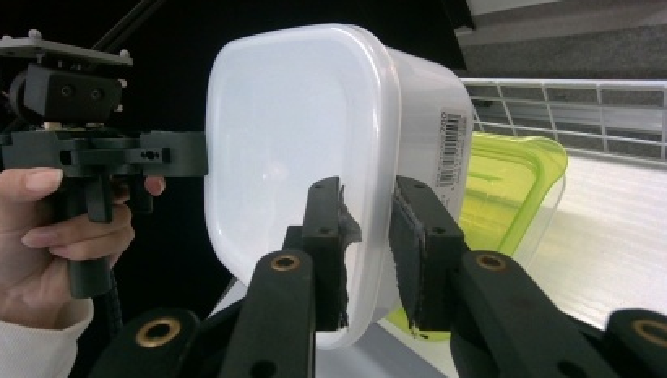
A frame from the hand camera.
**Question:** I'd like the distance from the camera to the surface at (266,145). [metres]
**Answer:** 0.164

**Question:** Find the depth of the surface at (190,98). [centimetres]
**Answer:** 105.7

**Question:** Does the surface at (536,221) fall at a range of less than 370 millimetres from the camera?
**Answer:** Yes

